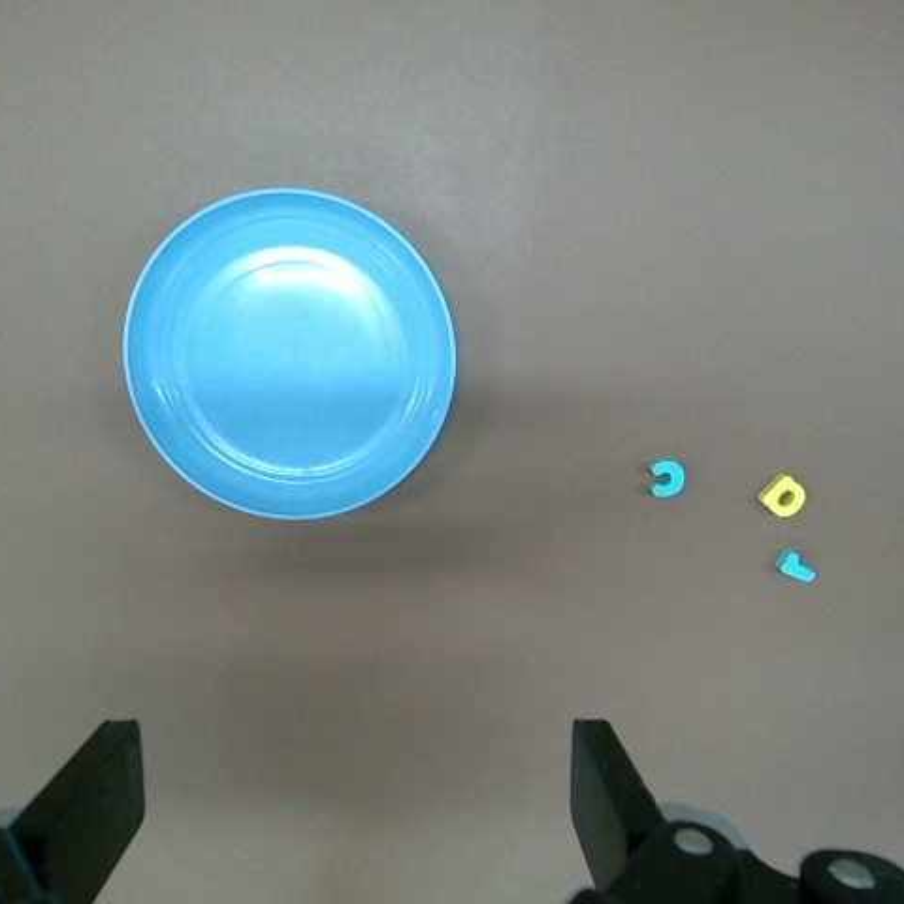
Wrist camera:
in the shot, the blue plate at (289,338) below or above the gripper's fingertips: Above
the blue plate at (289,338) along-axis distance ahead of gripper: 30.2 centimetres
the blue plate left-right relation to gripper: Left
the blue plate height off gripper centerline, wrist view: 11.2 centimetres up
